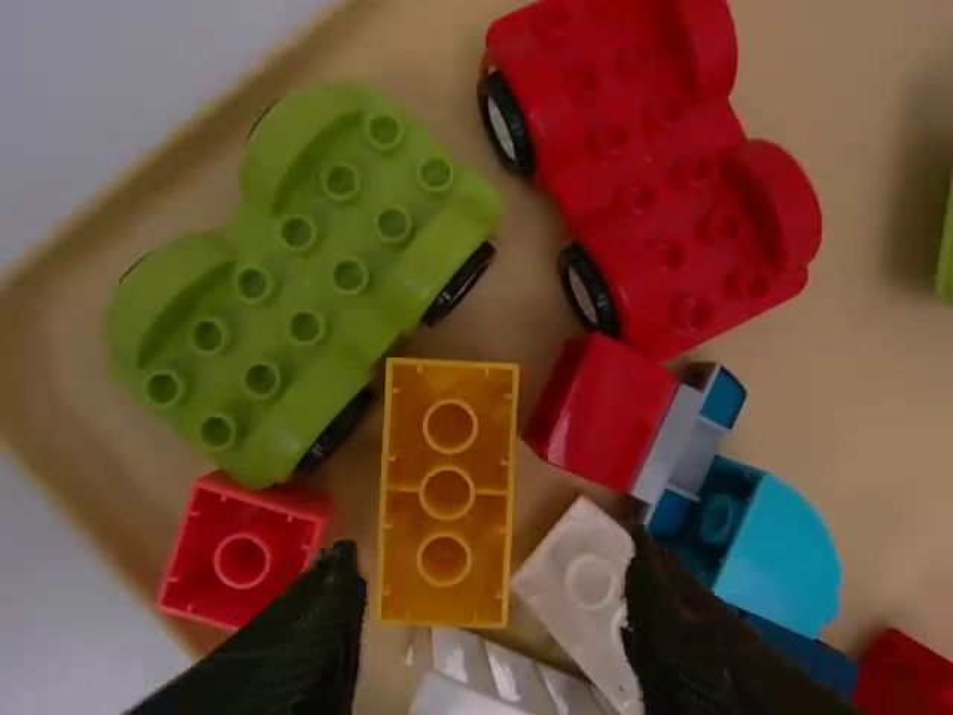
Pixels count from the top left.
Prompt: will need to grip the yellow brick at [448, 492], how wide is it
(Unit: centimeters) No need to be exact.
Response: Around 3 cm, I'd say.

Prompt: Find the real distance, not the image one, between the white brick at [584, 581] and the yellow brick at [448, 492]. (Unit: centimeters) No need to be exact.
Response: 4 cm or so.

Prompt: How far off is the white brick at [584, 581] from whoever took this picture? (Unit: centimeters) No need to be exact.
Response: Maybe 15 cm.

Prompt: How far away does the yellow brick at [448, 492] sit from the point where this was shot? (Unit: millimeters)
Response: Estimated at 142 mm.

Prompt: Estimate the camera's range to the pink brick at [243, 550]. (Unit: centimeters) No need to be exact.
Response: Roughly 14 cm from the viewpoint.

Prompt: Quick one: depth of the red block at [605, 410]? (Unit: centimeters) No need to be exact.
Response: Roughly 14 cm from the viewpoint.

